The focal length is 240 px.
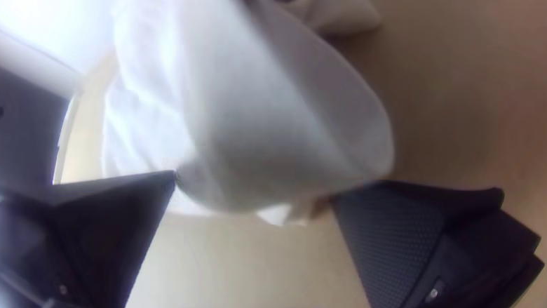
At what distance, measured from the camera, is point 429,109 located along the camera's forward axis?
4.16 inches

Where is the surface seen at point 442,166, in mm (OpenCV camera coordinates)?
(84, 10, 98)

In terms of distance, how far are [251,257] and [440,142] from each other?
12.6 centimetres

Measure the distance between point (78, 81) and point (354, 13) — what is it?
1366mm

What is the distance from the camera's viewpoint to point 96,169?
0.308 metres

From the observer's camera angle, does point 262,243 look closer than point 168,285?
Yes

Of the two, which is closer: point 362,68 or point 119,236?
point 119,236

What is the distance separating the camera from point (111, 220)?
5.9 centimetres

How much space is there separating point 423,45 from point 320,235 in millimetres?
123

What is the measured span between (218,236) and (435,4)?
21.4cm

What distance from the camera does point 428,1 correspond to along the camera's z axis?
110 millimetres

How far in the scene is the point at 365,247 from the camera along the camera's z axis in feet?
0.264

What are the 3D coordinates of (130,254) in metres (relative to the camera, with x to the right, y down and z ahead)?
(-0.049, 0.038, 0.069)

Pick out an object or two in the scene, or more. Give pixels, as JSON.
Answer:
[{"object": "t-shirt", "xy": [251, 116]}]

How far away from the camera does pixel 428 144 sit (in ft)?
0.341

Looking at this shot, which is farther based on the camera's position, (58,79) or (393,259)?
(58,79)

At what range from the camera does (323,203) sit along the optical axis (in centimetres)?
12.4

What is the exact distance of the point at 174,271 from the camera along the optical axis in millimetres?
174
